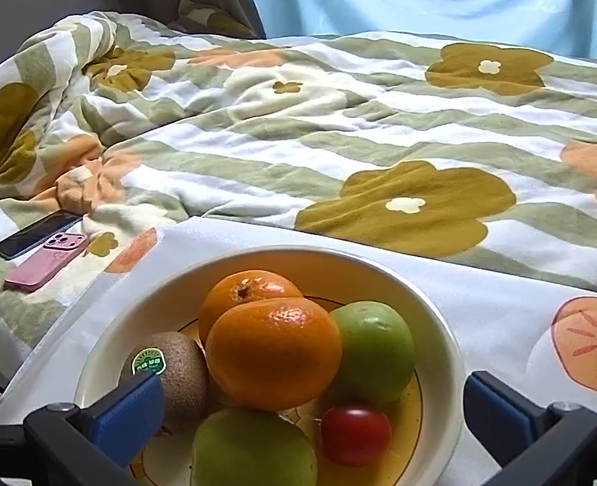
- Find the distance between the cream bowl near (441, 346) and the camera. Report lengths in inches.
- about 9.8 inches
- Estimate the distance from the camera to the spot at (429, 448). Report lengths in inches.
- about 8.5 inches
- Less than 50 inches from the camera: is that where the spot at (527, 72) is? Return a boolean.
- true
- In terms of distance from the camera, does the bed near (441, 156) exceed the small red tomato near (357, 433)? Return a boolean.
- true
- Of the two, the kiwi near (174, 377) and the spot at (397, 183), which is closest to the camera?
- the kiwi near (174, 377)
- Would you say the spot at (80, 158) lies more than 15 inches from where the camera is? Return a boolean.
- true
- Camera-to-spot at (94, 241) range in inches?
- about 29.4 inches
